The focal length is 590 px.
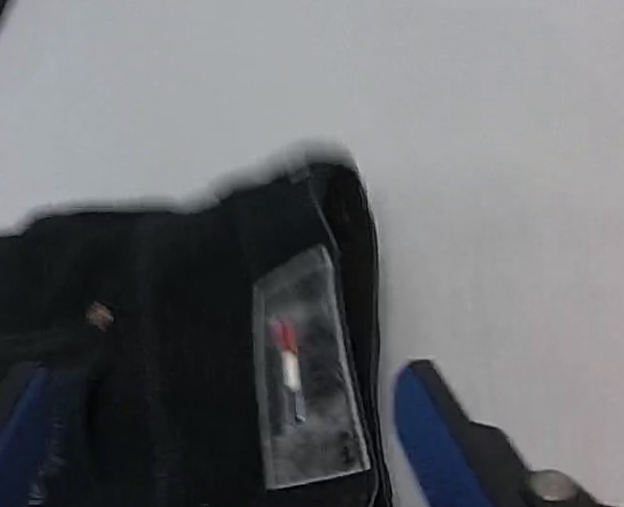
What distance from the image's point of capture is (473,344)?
0.227 m

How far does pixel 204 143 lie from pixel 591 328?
24.4 centimetres

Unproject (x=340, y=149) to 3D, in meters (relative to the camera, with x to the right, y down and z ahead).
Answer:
(0.016, -0.054, 0.310)

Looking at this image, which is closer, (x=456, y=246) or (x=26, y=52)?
(x=456, y=246)

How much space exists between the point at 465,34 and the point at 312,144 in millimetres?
117

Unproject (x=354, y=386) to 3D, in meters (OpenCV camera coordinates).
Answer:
(0.015, 0.046, 0.204)

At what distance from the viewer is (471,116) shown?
0.293 metres

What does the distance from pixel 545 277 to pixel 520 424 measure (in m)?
0.062

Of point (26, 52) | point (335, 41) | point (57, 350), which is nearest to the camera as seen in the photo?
point (57, 350)

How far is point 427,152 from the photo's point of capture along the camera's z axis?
28.9cm

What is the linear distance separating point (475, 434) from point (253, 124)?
28.1 cm

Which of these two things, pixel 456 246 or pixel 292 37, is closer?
pixel 456 246

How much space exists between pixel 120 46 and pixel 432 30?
280mm

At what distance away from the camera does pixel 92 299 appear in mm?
264

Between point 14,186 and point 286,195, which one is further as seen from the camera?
point 14,186

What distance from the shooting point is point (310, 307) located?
0.221 meters

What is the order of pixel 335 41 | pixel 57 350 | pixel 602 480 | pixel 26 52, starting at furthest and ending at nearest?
pixel 26 52, pixel 335 41, pixel 57 350, pixel 602 480

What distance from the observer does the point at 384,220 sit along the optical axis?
275mm

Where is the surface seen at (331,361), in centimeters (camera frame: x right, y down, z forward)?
(0.7, 3.8, 20.7)

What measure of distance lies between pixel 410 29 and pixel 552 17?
90 mm

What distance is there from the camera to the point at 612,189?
0.241m

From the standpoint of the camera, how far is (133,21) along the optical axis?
19.55 inches

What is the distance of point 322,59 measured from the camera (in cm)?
35.9
